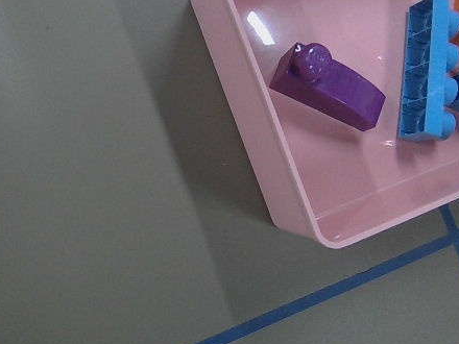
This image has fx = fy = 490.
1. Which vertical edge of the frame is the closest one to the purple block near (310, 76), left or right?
Right.
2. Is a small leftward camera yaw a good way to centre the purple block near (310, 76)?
No.
